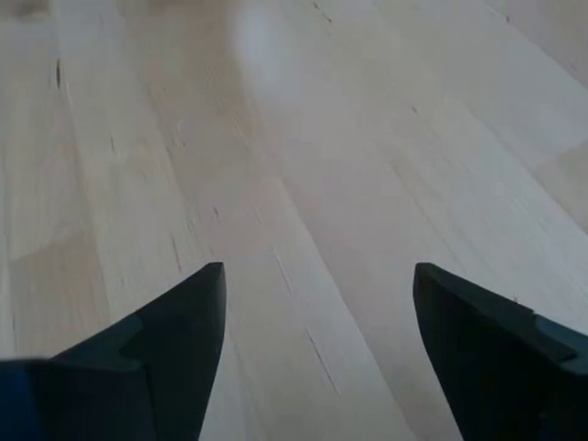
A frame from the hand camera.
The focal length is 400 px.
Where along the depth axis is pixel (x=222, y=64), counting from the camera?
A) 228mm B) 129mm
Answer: A)
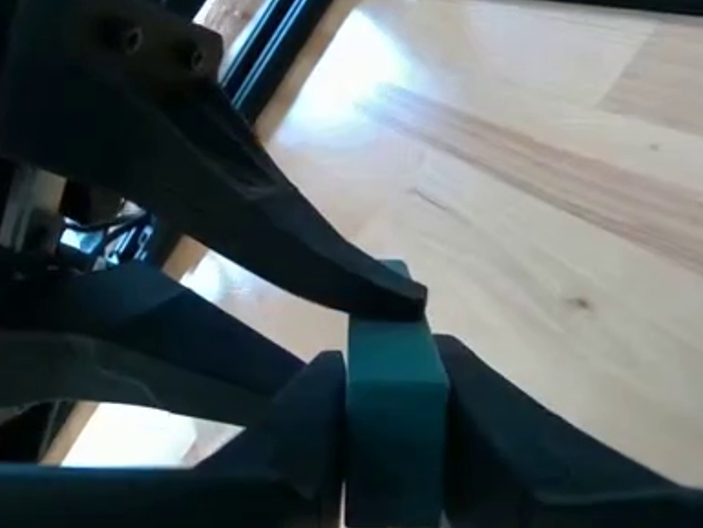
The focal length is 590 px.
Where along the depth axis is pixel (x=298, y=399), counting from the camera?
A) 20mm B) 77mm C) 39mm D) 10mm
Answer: B)
